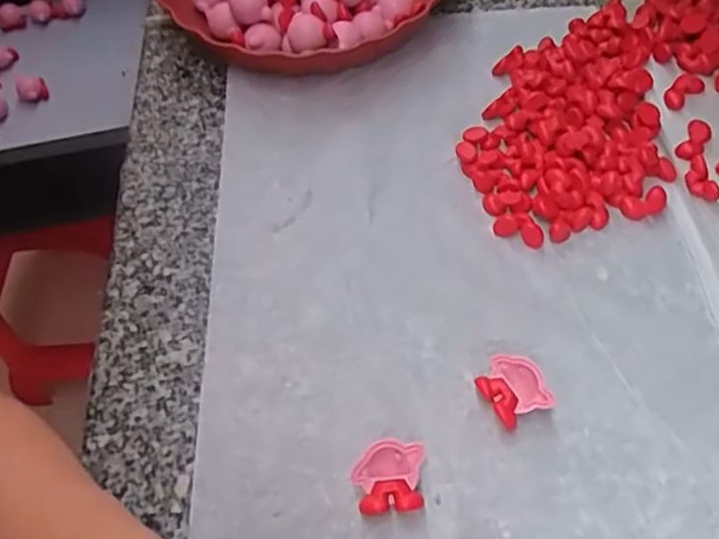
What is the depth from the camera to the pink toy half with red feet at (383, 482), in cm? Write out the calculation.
Edges: (383, 439), (383, 514)
Actual size across the line of sight ≈ 3.8 cm
Size in the image = 514 - 439 = 75 px
Focal length ≈ 690 px
Distance from the camera = focal length · actual size / size in the image = 690 · 3.8 / 75 = 35.0 cm
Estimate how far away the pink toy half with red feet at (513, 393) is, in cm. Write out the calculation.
Edges: (494, 356), (528, 413)
Actual size across the line of sight ≈ 3.6 cm
Size in the image = √((528 - 494)² + (413 - 356)²) = 66 px
Distance from the camera = focal length · actual size / size in the image = 690 · 3.6 / 66 = 37.6 cm
